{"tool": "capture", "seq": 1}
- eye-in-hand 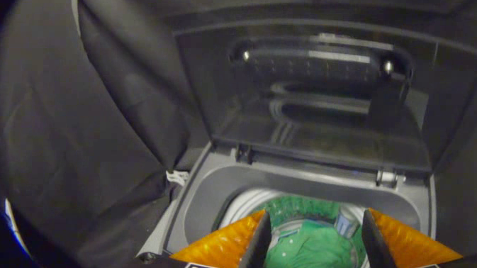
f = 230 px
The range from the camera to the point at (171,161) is 1112 mm.
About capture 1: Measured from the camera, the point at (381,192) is 231 mm away.
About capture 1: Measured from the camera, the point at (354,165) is 266 mm away.
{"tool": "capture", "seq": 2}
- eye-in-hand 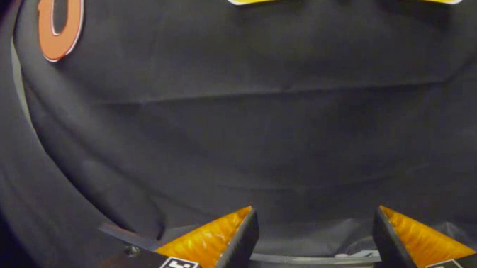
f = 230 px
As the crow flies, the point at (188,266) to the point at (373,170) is 478 mm.
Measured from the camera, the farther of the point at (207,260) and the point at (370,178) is the point at (370,178).
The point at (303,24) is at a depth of 271 mm.
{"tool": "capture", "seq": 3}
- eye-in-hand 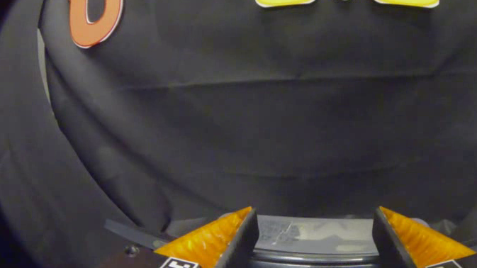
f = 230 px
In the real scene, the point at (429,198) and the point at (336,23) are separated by 711 mm, point to point.
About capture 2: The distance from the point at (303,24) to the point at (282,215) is 572 mm.
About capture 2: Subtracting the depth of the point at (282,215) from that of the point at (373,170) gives -190 mm.
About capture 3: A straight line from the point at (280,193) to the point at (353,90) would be 413 mm long.
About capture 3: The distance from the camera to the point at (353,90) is 406 mm.
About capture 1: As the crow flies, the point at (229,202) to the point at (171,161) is 819 mm.
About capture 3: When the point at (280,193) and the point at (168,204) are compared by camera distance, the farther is the point at (168,204).
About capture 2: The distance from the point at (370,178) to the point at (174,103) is 460 mm.
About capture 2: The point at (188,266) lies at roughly 82 mm from the camera.
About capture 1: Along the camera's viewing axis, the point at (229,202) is 363 mm out.
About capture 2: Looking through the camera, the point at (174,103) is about 410 mm away.
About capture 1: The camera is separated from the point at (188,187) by 341 mm.
